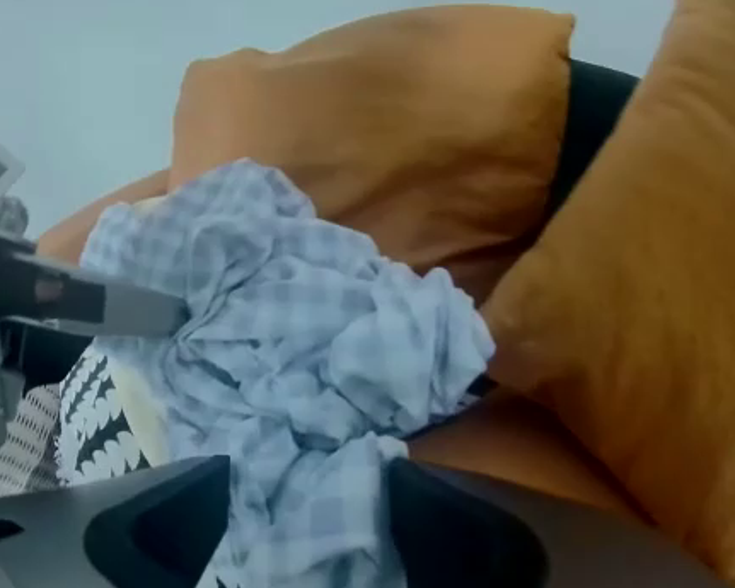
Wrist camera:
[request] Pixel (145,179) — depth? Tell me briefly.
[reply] About 338 mm.
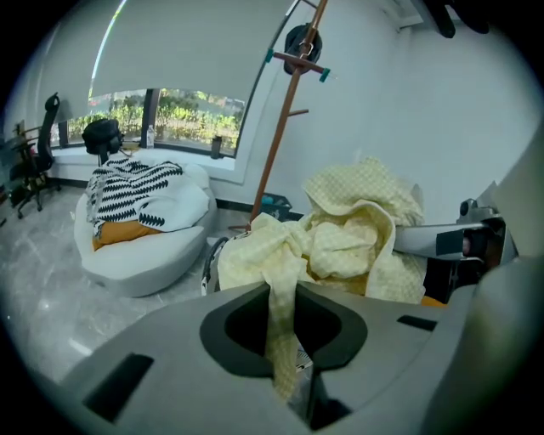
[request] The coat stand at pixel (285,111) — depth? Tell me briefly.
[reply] About 417 mm.
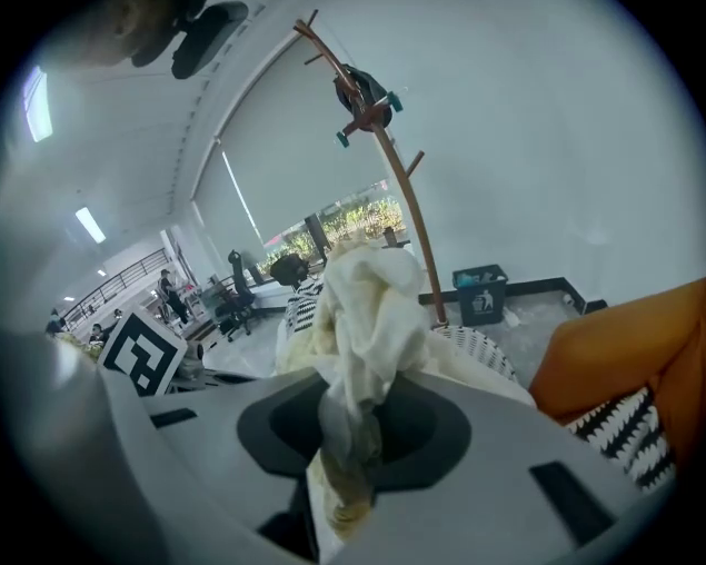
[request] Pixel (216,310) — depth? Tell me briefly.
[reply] About 2091 mm.
